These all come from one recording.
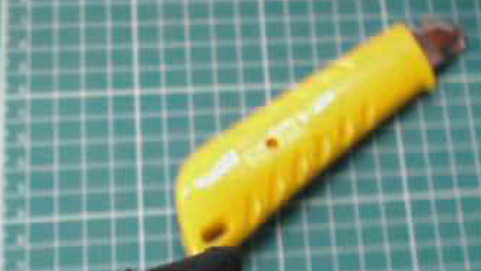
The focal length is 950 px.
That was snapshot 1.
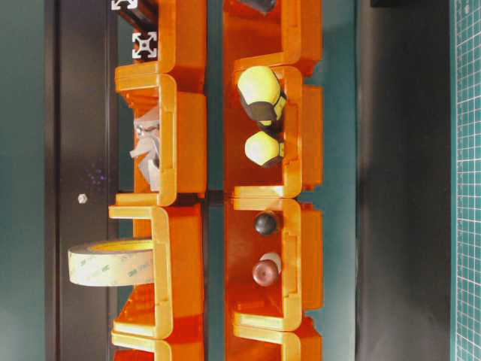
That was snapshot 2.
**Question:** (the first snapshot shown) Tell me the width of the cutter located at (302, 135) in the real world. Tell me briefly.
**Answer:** 3.1 cm

